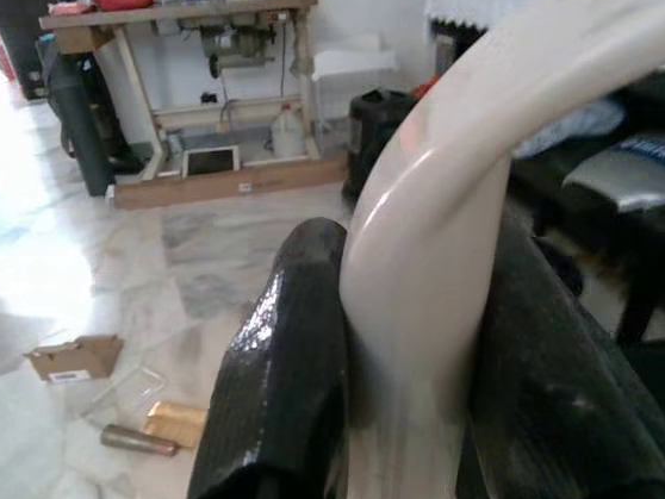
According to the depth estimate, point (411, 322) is 6.1 cm from the camera.
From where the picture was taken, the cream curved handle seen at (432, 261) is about 5.8 cm away.
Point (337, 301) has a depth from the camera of 6.6 cm.
